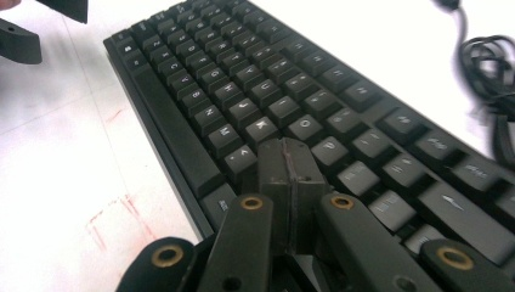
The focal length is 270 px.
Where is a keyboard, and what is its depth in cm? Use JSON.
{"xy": [233, 84], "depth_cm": 16.8}
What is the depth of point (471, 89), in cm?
17.0
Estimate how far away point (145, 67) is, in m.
0.195
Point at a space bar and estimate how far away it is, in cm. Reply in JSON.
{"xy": [199, 169], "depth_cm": 13.7}
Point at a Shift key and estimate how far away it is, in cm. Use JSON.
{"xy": [481, 232], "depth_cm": 10.1}
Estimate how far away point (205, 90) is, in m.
0.176
